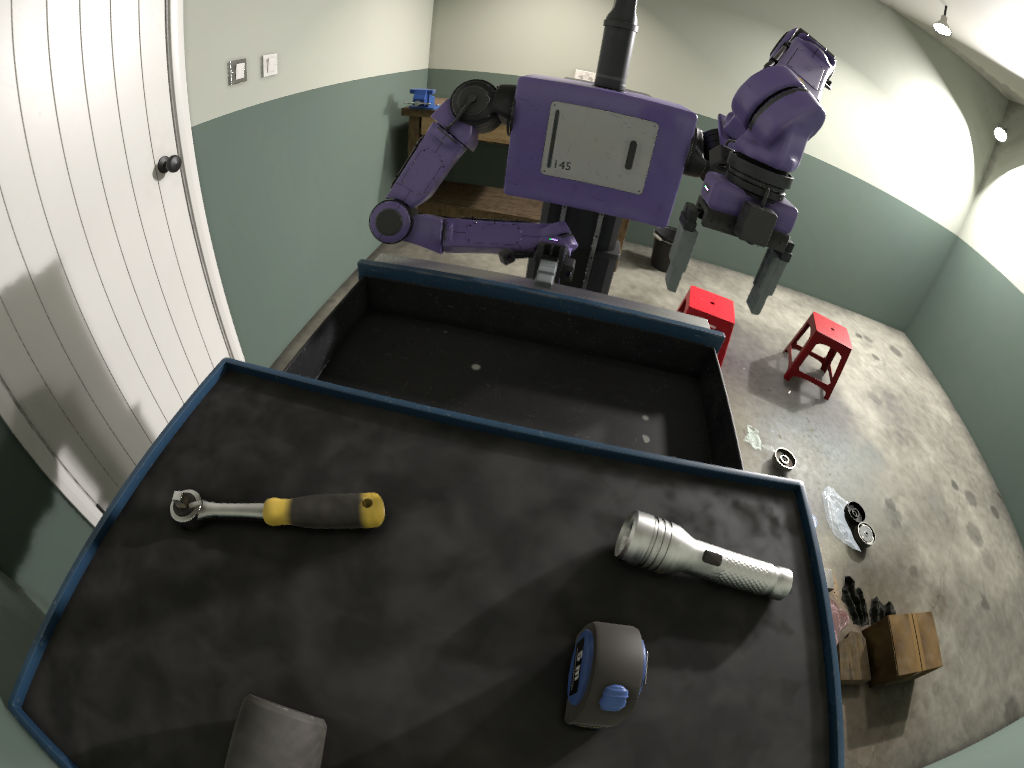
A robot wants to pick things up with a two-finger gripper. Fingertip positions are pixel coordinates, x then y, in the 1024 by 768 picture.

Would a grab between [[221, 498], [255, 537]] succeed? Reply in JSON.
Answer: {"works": true}

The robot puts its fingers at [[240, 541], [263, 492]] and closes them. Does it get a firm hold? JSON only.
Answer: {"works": true}

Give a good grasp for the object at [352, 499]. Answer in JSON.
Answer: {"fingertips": [[268, 539], [276, 495]]}

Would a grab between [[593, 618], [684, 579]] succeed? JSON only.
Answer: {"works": false, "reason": "finger_hits_object"}

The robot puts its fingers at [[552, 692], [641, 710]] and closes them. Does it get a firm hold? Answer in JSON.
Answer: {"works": true}

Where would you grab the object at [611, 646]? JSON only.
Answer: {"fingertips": [[559, 669], [649, 679]]}

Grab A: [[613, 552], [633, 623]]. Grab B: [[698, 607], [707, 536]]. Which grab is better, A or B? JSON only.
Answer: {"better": "B", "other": "finger_hits_object"}

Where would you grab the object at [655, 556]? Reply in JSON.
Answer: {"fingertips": [[698, 607], [705, 534]]}

